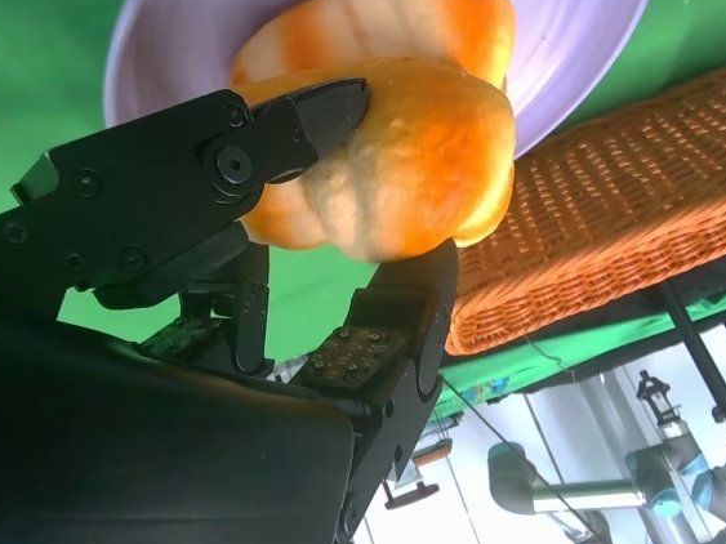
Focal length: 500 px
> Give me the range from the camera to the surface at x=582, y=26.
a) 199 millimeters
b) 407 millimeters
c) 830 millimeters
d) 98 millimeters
a)
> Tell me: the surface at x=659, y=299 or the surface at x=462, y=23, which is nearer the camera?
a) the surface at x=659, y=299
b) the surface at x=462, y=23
b)
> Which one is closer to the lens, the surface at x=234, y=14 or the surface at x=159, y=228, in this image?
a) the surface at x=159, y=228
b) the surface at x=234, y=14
a)
